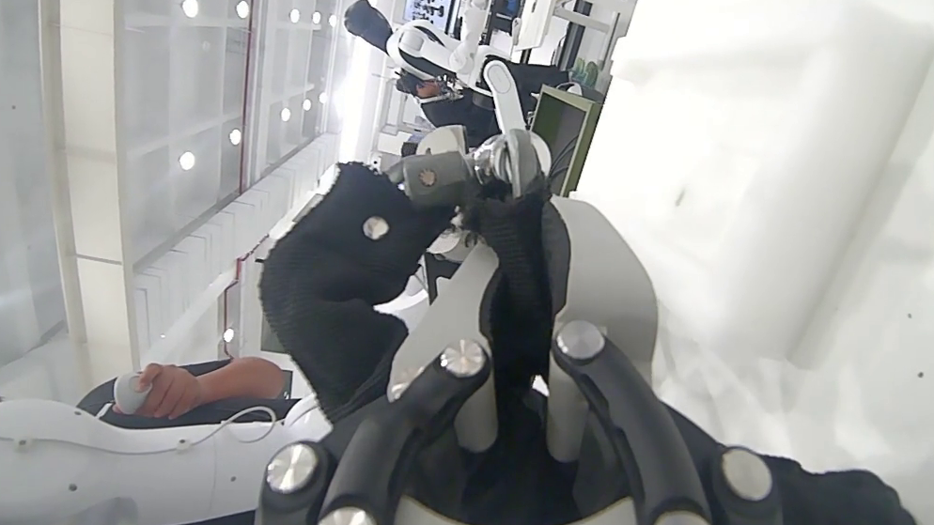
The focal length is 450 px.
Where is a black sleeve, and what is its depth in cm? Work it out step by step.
Position in the image: (324, 280)
Edge pixels: (305, 375), (383, 174)
Size in the image = sqrt((383 - 305)^2 + (375 - 174)^2) = 216 px
True size ≈ 5.4 cm
Distance from the camera = focal length * true size / size in the image = 450 * 5.4 / 216 = 11.2 cm
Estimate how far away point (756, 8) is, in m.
0.293
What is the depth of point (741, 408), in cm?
24.5
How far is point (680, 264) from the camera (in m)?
0.293
